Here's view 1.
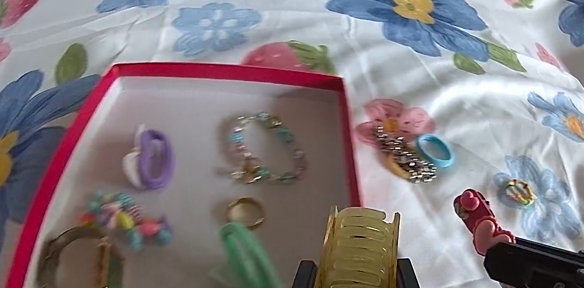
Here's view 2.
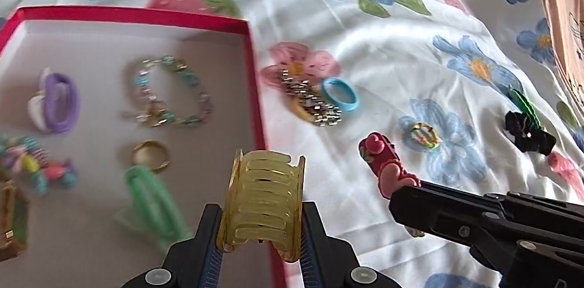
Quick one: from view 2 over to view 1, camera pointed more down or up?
Up
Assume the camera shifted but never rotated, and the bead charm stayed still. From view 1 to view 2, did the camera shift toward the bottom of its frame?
Yes
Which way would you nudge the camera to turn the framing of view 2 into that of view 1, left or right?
Left
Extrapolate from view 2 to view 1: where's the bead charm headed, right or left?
Right
